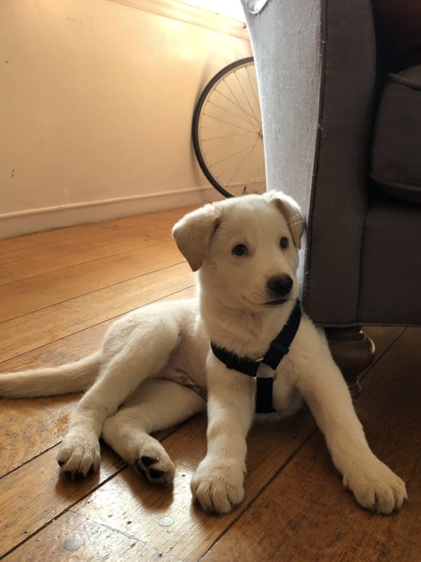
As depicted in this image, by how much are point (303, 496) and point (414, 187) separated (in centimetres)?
64

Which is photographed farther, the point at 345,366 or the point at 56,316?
the point at 56,316

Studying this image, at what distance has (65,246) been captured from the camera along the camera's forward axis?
110 inches

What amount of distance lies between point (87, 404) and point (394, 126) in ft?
2.81

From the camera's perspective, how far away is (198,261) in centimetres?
117

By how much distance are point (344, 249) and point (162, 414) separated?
55 centimetres

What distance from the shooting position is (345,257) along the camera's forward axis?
1.19 m

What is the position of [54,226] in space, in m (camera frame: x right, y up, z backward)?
(-0.88, 0.31, -3.15)

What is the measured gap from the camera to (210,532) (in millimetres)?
892

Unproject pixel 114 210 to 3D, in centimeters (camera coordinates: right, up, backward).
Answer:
(-61, 44, -351)

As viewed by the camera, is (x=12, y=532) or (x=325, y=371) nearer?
(x=12, y=532)

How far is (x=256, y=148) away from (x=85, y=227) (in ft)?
6.14

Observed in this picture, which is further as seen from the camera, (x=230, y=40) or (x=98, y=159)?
(x=230, y=40)

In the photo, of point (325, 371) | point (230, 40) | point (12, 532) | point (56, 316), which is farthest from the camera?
point (230, 40)

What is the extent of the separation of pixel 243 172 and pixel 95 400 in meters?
3.57

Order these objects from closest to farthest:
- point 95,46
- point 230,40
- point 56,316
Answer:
point 56,316 < point 95,46 < point 230,40

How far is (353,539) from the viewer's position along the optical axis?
0.86 metres

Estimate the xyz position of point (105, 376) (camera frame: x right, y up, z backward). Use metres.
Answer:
(-0.23, -0.21, -1.23)

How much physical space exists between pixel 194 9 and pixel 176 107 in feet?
2.14

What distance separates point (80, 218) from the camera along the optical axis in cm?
329

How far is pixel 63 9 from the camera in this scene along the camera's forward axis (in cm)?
296

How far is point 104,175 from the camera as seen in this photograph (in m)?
3.38

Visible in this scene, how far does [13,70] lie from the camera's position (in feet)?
9.09
